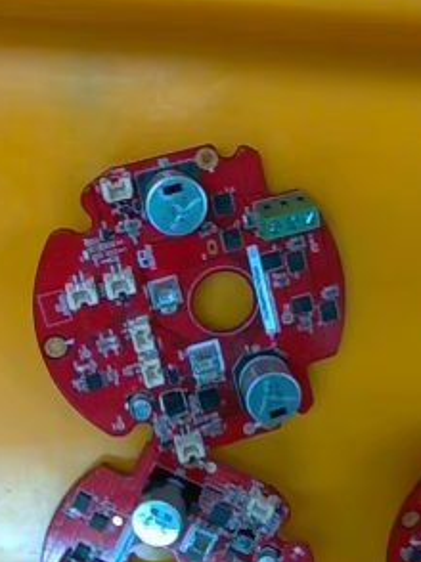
Prompt: Give me the range from the camera to pixel <314, 356>. Answer in a sentence.
Response: I'd estimate 23.3 centimeters.

Prompt: Depth of pixel <221, 146> from the viewer? Tell me briefly.
Response: Around 21.8 centimeters.

Prompt: i need the depth for pixel <420, 10>
Tell me briefly.
Response: Approximately 14.7 centimeters.

Prompt: How far is pixel <314, 356> to pixel <387, 245>? Tell me briefly.
Response: About 4.1 centimeters.

Prompt: From this vantage point, how far off is pixel <8, 144>? Tell me briefly.
Response: 21.9 centimeters from the camera.

Prompt: How far does the camera sit from pixel <387, 245>? Tell me briefly.
Response: Somewhere near 22.6 centimeters.

